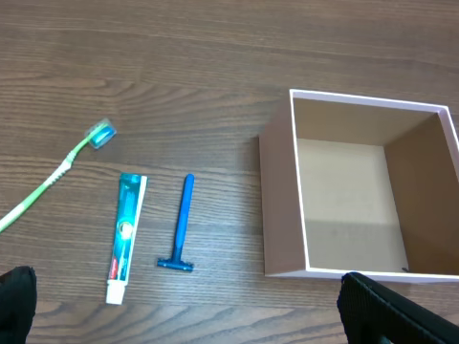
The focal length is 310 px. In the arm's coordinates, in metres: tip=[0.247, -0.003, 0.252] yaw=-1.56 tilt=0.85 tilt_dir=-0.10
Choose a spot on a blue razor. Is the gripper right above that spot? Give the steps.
Blue razor: pixel (174, 263)
Spot straight below the gripper: (157, 292)
Error right in the image ≈ 0.017 m
Error up in the image ≈ 0.032 m
Image right, in the arm's axes = (cos(yaw), sin(yaw)) = (cos(-1.56), sin(-1.56)) = (0.011, -1.000)
Image up, in the arm's axes = (-sin(yaw), cos(yaw)) = (1.000, 0.011)
Move = error right × image right + error up × image up = 0.017 × (0.011, -1.000) + 0.032 × (1.000, 0.011) = (0.032, -0.017) m
Target = tip + move = (0.247, -0.003) + (0.032, -0.017) = (0.279, -0.020) m
Length of the move = √(0.032² + (-0.017)²) = 0.036 m
Lined up (within 0.02 m)? 0.036 ≥ 0.02, so no
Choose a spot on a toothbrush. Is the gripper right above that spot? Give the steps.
Toothbrush: pixel (102, 130)
Spot straight below the gripper: (157, 292)
Error right in the image ≈ -0.076 m
Error up in the image ≈ 0.188 m
Image right, in the arm's axes = (cos(yaw), sin(yaw)) = (cos(-1.56), sin(-1.56)) = (0.011, -1.000)
Image up, in the arm's axes = (-sin(yaw), cos(yaw)) = (1.000, 0.011)
Move = error right × image right + error up × image up = -0.076 × (0.011, -1.000) + 0.188 × (1.000, 0.011) = (0.187, 0.078) m
Target = tip + move = (0.247, -0.003) + (0.187, 0.078) = (0.434, 0.075) m
Length of the move = √(0.187² + 0.078²) = 0.203 m
Lined up (within 0.02 m)? 0.203 ≥ 0.02, so no
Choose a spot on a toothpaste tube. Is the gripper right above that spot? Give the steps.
Toothpaste tube: pixel (132, 190)
Spot straight below the gripper: (157, 292)
Error right in the image ≈ -0.034 m
Error up in the image ≈ 0.112 m
Image right, in the arm's axes = (cos(yaw), sin(yaw)) = (cos(-1.56), sin(-1.56)) = (0.011, -1.000)
Image up, in the arm's axes = (-sin(yaw), cos(yaw)) = (1.000, 0.011)
Move = error right × image right + error up × image up = -0.034 × (0.011, -1.000) + 0.112 × (1.000, 0.011) = (0.112, 0.035) m
Target = tip + move = (0.247, -0.003) + (0.112, 0.035) = (0.359, 0.032) m
Length of the move = √(0.112² + 0.035²) = 0.117 m
Lined up (within 0.02 m)? 0.117 ≥ 0.02, so no
